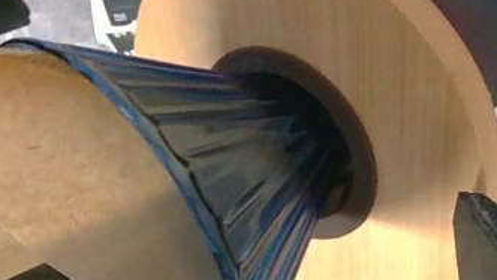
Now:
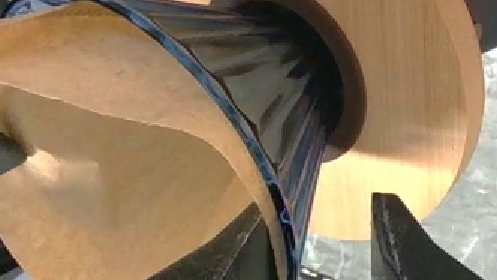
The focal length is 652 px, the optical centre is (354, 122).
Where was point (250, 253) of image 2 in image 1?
on the gripper
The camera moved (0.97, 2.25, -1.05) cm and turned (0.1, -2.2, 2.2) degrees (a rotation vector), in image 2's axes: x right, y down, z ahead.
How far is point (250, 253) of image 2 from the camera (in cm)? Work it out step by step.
In image 1: it moves with the camera, so can't triangulate
Depth by eye: about 10.4 cm
